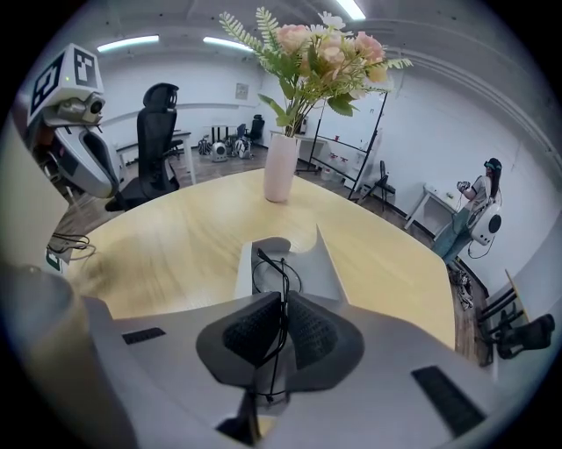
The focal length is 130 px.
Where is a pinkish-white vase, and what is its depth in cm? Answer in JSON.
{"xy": [284, 150], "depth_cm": 21.2}
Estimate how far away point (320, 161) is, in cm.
242.7
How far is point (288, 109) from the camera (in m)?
0.16
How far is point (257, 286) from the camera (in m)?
0.14
